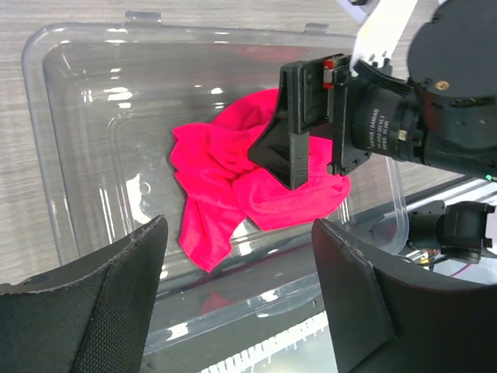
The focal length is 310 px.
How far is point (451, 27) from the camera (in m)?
0.140
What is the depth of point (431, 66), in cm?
14.7
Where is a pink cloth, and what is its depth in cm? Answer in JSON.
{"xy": [228, 189], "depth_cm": 36.9}
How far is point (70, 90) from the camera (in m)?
0.342
